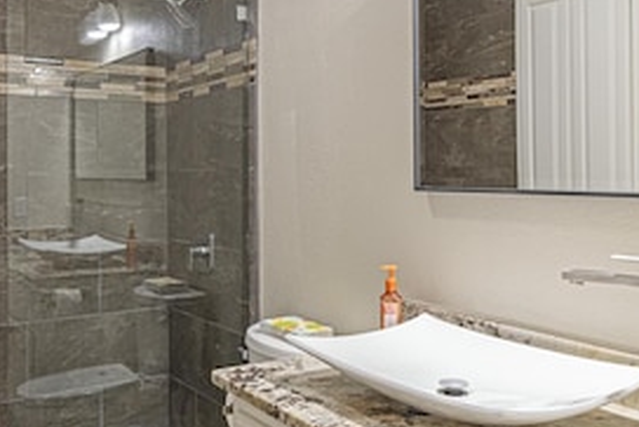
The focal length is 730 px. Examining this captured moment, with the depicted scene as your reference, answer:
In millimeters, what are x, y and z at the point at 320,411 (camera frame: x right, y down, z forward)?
(3, 362, 1355)

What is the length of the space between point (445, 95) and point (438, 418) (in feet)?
2.83

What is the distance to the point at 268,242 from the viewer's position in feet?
8.75

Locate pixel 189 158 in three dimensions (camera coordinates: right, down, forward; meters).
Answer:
(-0.50, -0.22, 2.83)

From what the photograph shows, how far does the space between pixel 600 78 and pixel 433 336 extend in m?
0.67

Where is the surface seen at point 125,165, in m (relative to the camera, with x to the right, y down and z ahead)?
(-0.73, -0.18, 2.76)

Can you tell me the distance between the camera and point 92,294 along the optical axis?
274cm

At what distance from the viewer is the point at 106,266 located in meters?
2.76

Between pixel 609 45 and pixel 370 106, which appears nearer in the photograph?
pixel 609 45

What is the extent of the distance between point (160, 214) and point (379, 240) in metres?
1.05

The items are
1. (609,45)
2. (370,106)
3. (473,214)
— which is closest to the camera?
(609,45)

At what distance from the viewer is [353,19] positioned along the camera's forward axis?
2194 millimetres

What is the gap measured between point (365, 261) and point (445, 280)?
1.11 feet

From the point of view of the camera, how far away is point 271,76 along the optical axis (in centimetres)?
261

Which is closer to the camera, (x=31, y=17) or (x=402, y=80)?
(x=402, y=80)

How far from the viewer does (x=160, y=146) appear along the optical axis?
282 centimetres

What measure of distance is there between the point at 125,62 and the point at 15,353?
44.1 inches

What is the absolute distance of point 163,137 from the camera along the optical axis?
283cm

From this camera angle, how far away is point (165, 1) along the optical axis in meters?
2.82

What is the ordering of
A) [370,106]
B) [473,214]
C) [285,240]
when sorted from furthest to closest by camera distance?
[285,240] > [370,106] > [473,214]

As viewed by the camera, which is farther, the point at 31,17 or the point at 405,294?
the point at 31,17

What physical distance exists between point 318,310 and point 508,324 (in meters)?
0.82

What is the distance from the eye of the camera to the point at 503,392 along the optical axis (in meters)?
1.38
